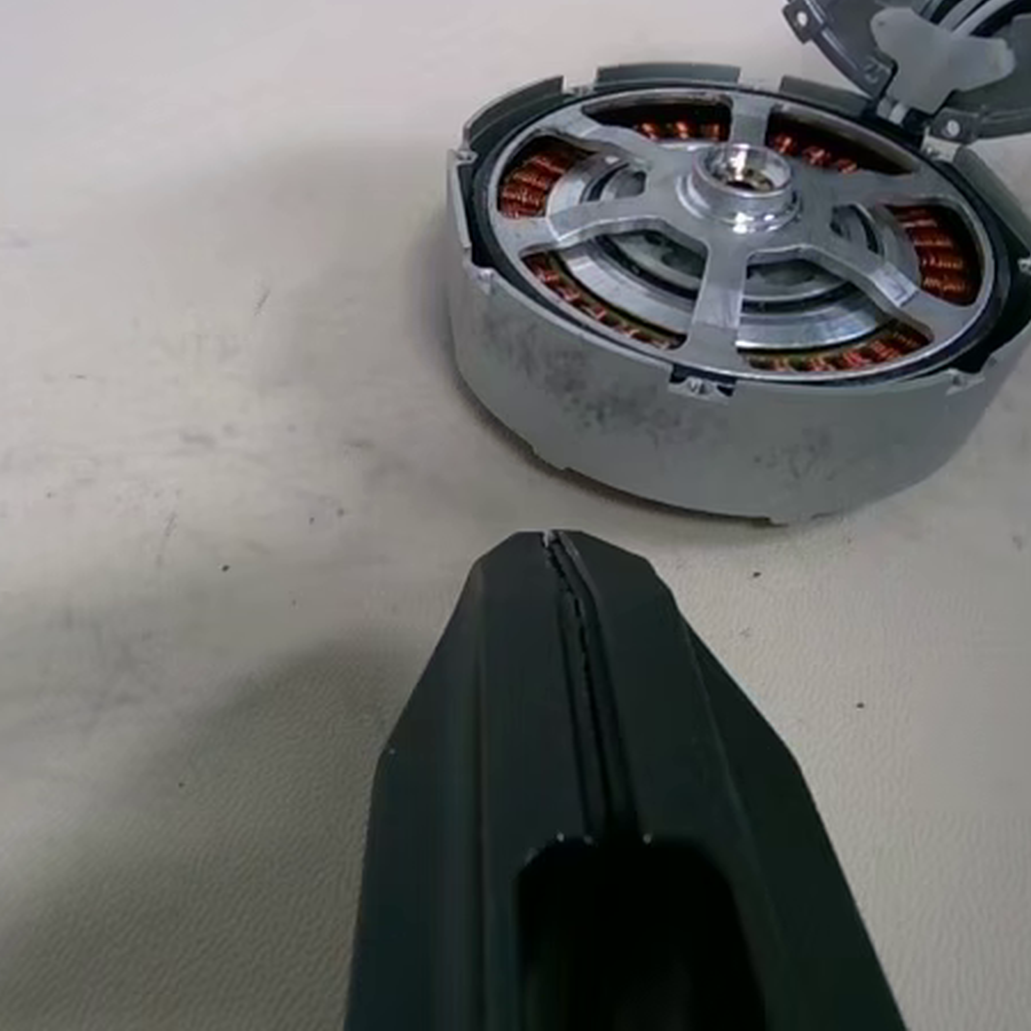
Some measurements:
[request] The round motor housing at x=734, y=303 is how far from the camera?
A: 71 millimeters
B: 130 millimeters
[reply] B
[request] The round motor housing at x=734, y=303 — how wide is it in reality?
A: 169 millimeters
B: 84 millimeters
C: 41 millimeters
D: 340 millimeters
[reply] B
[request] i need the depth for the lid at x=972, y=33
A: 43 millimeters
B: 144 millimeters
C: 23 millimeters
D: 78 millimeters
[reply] B
